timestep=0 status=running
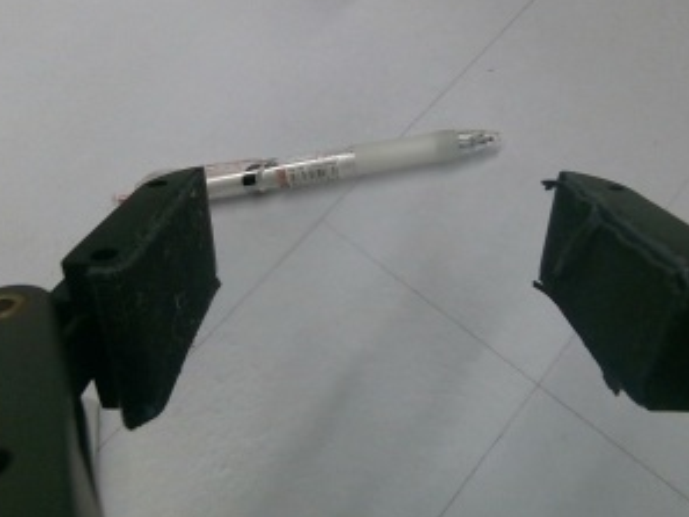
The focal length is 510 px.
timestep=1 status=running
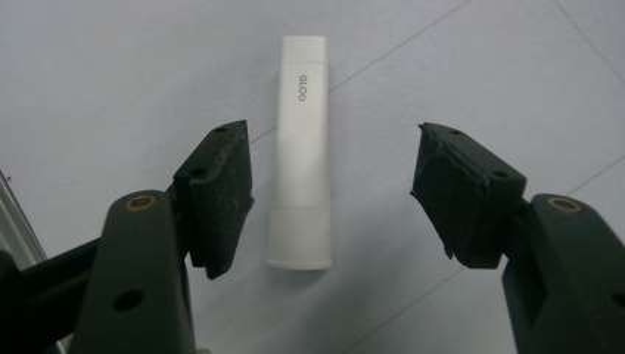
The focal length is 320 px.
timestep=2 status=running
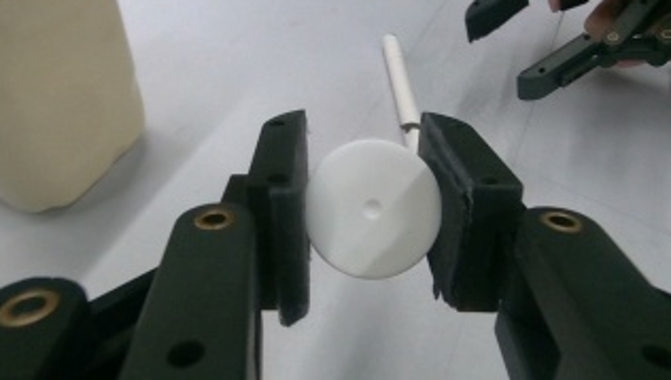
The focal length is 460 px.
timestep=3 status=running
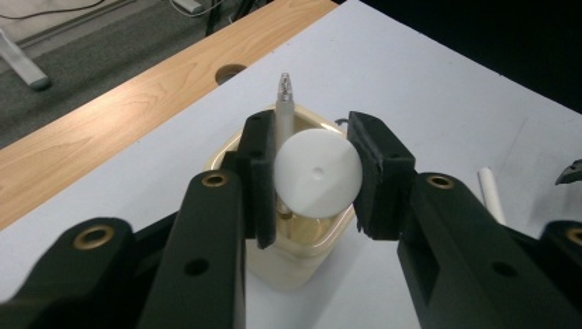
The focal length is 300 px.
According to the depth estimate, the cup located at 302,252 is 5.6 inches from the camera.
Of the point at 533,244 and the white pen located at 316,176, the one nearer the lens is the point at 533,244.
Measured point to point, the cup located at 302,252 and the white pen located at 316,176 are 2.3 inches apart.
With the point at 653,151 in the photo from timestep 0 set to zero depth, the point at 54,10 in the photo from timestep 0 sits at 3.2 inches.
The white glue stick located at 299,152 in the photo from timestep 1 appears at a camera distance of 4.8 inches.
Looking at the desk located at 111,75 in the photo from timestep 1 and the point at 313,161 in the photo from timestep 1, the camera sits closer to the point at 313,161 in the photo from timestep 1.
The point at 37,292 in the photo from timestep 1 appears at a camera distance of 2.6 inches.
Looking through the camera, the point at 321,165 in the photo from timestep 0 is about 7.4 inches away.
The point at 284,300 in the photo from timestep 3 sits 8.9 inches from the camera.
